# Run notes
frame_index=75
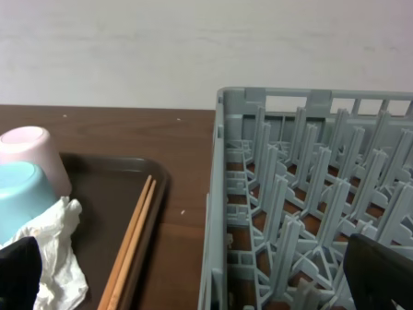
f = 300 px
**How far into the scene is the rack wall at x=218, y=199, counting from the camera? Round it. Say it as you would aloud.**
twenty-one centimetres

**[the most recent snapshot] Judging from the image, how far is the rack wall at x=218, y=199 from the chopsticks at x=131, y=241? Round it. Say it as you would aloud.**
thirteen centimetres

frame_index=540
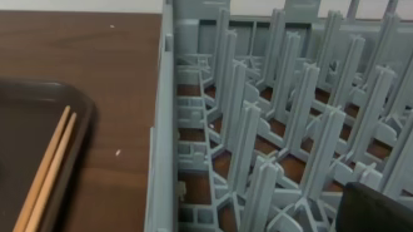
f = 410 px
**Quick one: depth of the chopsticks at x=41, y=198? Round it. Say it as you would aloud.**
twenty-eight centimetres

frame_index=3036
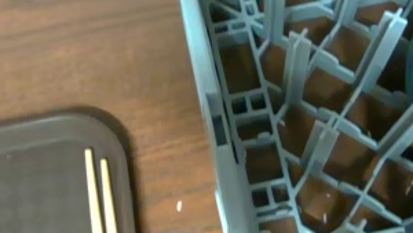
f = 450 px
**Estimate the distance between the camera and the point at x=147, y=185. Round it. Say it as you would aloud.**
thirty-two centimetres

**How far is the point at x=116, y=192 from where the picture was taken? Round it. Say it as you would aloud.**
thirty-one centimetres

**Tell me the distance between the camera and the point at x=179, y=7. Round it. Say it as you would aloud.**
thirty-seven centimetres

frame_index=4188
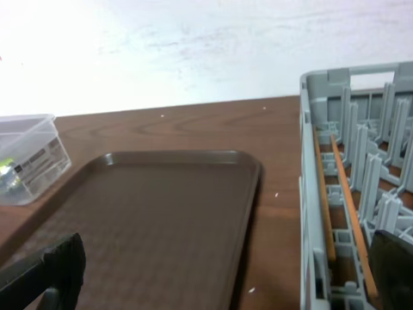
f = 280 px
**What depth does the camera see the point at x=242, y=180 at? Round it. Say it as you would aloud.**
thirty-eight centimetres

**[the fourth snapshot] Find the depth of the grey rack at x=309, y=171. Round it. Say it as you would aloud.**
twenty-two centimetres

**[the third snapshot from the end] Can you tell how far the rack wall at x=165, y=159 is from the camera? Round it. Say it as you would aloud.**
twenty centimetres

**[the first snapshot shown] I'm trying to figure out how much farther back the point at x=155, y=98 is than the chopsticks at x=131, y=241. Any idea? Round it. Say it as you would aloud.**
thirty centimetres

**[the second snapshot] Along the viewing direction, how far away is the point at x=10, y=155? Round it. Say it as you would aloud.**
thirty-three centimetres

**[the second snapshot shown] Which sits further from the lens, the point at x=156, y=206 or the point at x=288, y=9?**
the point at x=288, y=9

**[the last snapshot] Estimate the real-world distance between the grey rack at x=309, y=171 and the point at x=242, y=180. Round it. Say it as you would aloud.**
seventeen centimetres

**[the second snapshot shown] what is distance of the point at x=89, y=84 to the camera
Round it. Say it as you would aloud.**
forty-three centimetres

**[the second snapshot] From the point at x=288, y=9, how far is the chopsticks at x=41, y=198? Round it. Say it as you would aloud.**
twenty-nine centimetres

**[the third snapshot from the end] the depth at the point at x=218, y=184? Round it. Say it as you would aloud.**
thirty-two centimetres

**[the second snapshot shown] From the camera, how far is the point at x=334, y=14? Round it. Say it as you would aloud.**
forty centimetres

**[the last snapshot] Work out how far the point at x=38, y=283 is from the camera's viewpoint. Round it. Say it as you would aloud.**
eight centimetres

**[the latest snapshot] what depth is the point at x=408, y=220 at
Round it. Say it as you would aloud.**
twenty-six centimetres

